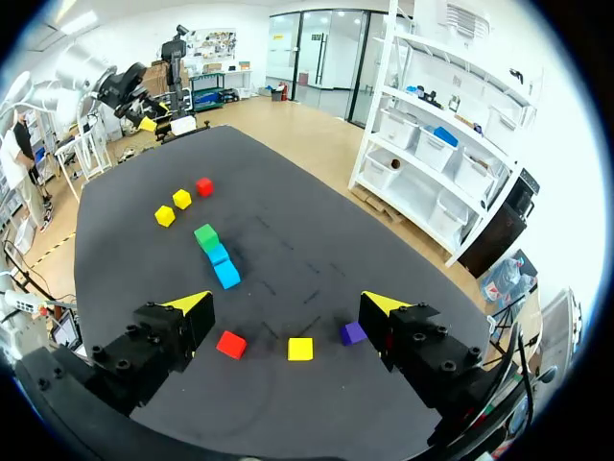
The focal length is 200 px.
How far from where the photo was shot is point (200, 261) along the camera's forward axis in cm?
33.6

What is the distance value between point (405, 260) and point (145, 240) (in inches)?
21.87

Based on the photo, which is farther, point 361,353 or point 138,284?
point 138,284

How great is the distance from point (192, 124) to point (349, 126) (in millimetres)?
2342

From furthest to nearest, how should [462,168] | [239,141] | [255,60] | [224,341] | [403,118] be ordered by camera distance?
[255,60], [403,118], [462,168], [239,141], [224,341]

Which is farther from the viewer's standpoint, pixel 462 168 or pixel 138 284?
pixel 462 168

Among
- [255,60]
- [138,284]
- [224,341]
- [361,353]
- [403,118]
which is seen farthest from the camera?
[255,60]

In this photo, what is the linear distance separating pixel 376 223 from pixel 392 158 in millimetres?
1198

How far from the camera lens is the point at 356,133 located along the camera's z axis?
2728 mm

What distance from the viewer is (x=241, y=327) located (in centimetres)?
26.9

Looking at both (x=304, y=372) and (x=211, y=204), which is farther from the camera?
(x=211, y=204)

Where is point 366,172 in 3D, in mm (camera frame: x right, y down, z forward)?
(601, -423, 1562)

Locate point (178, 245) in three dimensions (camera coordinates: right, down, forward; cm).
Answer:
(-22.6, 4.3, 35.3)

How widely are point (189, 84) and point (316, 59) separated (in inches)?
87.51

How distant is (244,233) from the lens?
393 mm

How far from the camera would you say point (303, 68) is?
2934 mm

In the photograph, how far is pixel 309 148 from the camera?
2.195 metres

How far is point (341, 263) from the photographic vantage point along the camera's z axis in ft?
1.203

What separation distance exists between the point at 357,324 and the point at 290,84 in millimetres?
4175

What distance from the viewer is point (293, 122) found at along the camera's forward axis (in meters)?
2.720

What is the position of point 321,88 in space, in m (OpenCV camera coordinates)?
(0.499, -2.409, 3.026)

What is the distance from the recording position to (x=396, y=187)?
154.6cm

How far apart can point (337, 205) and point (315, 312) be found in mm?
267
